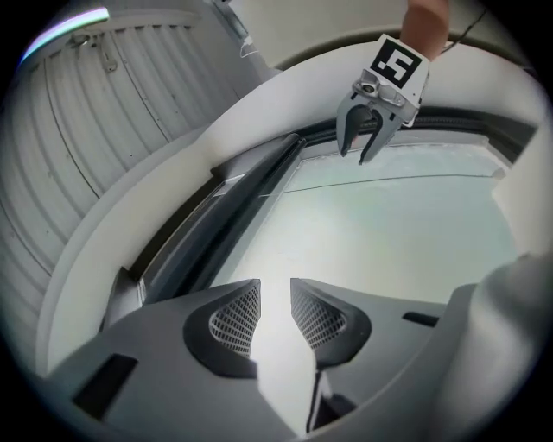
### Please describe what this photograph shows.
A wide-angle view from a gripper shows its own dark mesh-patterned fingers in the foreground, a second gripper bearing a black-and-white marker above a pale surface, and a ribbed grey wall to the left.

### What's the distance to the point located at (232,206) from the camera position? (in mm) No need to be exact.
225

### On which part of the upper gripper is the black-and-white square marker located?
On its white body, above the jaws.

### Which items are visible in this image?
Two grippers, a black-and-white square marker, a pale flat surface, dark strips along its edges, a ribbed grey wall and a bright light are visible.

